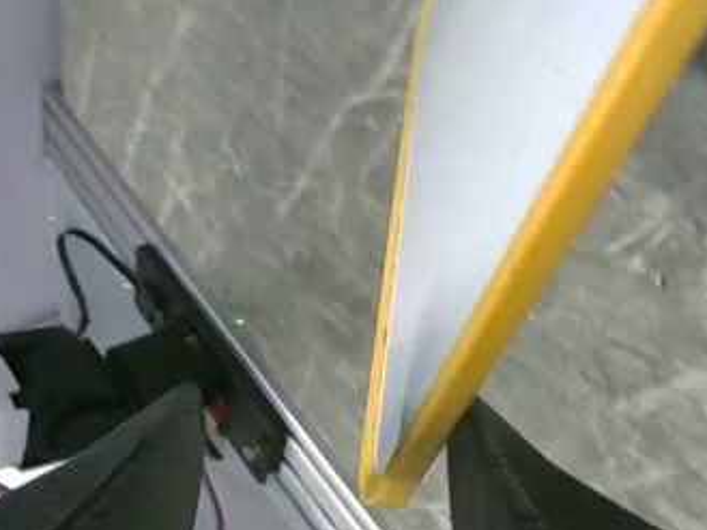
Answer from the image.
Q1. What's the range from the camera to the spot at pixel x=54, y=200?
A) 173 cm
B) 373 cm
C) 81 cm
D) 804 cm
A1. C

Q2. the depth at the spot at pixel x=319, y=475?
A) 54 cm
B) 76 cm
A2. A

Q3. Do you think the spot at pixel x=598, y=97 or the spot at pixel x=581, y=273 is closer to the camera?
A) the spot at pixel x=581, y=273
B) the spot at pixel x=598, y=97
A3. B

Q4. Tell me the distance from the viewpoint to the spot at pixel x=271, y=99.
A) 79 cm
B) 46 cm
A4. B

